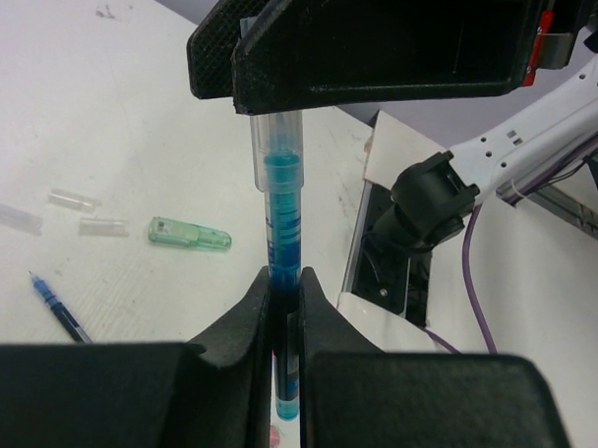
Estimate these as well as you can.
Input: I need to know: is the surface at x=209, y=129 nearer the camera than the surface at x=223, y=397 is?
Output: no
Input: The surface at x=111, y=91 is how far from the camera?
Output: about 477 mm
Input: Taking 270 mm as the threshold, is the surface at x=254, y=304 beyond it from the camera?
Output: no
Input: What's the distance to the surface at x=89, y=126 from the camera position?
Output: about 437 mm
Input: I'm trying to figure out if the surface at x=578, y=179 or the surface at x=47, y=125 is closer to the camera. Which?
Output: the surface at x=47, y=125
Input: What's the as-the-crow-flies distance from the surface at x=223, y=397 to the surface at x=209, y=129?
Output: about 492 mm
Input: In three-dimensional space, how far apart are the surface at x=111, y=91 and the surface at x=89, y=126?
Output: about 66 mm
